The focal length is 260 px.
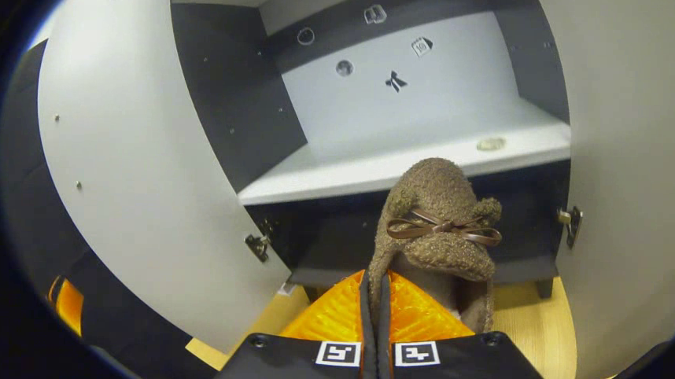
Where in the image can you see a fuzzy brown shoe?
(438, 225)

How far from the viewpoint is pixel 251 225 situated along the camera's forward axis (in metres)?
0.40

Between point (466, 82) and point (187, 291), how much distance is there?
24.19 inches

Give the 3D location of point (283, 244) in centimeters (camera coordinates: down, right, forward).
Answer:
(11.4, -10.1, 45.0)

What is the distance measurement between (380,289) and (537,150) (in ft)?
0.72

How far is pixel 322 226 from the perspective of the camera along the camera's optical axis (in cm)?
56.5

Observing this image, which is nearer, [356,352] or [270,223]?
[356,352]

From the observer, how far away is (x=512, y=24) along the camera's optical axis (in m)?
0.24

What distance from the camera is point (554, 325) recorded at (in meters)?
0.23

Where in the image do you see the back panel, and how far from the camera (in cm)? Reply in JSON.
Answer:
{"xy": [389, 71], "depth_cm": 45.7}

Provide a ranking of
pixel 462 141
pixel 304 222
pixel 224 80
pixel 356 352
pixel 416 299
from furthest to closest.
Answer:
pixel 304 222, pixel 224 80, pixel 462 141, pixel 416 299, pixel 356 352

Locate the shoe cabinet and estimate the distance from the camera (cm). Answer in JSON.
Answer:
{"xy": [374, 107], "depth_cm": 51.1}

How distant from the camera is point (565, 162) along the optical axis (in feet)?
0.63

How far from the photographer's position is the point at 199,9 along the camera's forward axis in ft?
1.03

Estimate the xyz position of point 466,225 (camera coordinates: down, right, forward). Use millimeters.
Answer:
(24, 71, 128)

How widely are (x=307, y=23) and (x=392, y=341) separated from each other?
62.1 centimetres

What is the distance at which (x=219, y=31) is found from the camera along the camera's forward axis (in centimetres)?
37.1

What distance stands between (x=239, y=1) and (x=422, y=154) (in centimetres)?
54.8

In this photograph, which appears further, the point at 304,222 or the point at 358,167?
the point at 304,222

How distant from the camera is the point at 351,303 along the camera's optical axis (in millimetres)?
110
